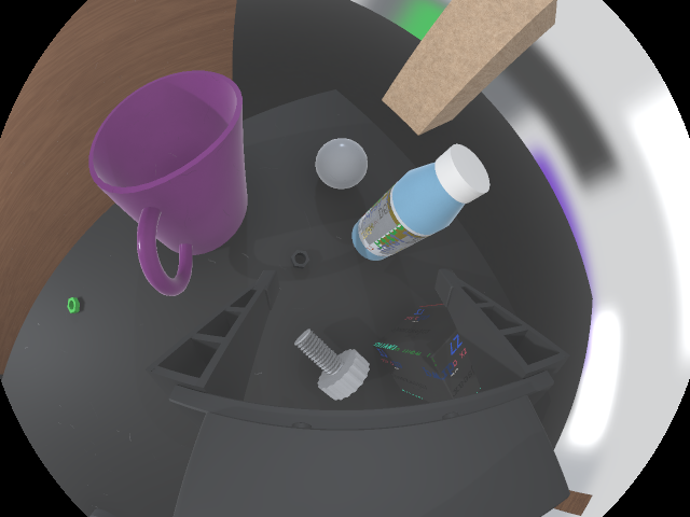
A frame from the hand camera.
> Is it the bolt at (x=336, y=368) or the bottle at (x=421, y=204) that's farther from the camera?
the bolt
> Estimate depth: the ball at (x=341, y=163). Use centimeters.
16.7 cm
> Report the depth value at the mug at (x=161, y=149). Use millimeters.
119 mm
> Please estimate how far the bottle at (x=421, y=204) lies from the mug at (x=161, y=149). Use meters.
0.190 m
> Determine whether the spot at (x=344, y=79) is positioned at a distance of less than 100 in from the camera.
yep
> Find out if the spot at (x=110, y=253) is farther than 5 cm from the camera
yep
